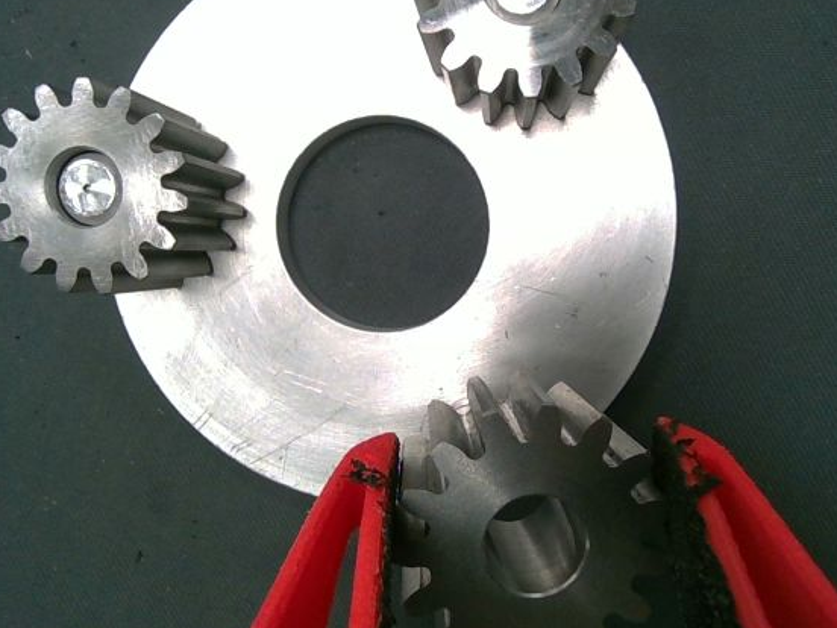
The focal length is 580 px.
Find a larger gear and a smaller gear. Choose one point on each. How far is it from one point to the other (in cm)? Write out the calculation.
Larger gear: at (548, 514), depth ≈ 9.6 cm
Smaller gear: at (115, 184), depth ≈ 11.2 cm
Difference across the image ≈ 10.0 cm
Depth difference = 11.2 − 9.6 = 1.6 cm
Distance = √(difference across the image² + depth difference²) = √(10.0² + 1.6²) = 10.1 cm
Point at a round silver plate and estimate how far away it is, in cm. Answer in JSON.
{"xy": [302, 44], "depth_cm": 13.4}
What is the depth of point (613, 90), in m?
0.133
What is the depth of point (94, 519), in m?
0.148
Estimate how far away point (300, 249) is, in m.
0.143
